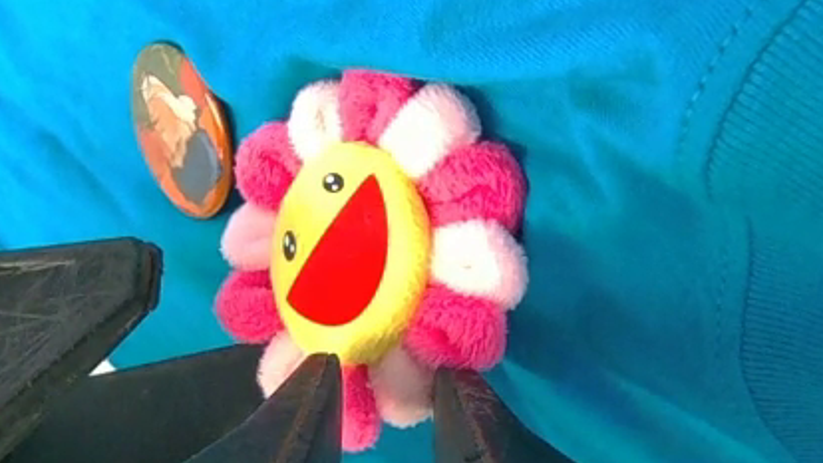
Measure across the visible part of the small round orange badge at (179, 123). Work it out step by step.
True size ≈ 4.3 cm
Endpoints: (158, 44), (205, 217)
Size in pixels = √((205 − 158)² + (217 − 44)²) = 179 px
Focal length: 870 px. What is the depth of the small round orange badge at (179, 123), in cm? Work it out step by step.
Distance from the camera = focal length × true size ÷ size in pixels = 870 × 4.3 ÷ 179 = 20.9 cm
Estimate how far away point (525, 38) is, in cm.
13.2
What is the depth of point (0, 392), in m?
0.140
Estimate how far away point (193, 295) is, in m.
0.254
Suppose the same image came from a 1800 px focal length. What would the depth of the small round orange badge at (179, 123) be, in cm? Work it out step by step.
Distance from the camera = focal length × true size ÷ size in pixels = 1800 × 4.3 ÷ 179 = 43.2 cm
